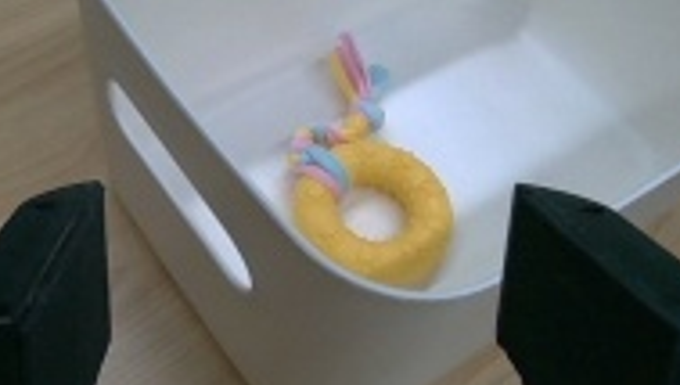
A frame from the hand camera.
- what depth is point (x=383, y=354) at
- 21.9 cm.
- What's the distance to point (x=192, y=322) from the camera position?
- 32.0 cm.
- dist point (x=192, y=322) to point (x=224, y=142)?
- 8.7 cm.
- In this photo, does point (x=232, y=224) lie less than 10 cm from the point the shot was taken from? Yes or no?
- No.
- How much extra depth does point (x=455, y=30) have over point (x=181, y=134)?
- 22.1 cm.
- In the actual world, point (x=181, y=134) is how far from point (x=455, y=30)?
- 25.4 cm.
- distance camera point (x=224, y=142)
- 35.9 cm.
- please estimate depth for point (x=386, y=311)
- 18.9 cm.
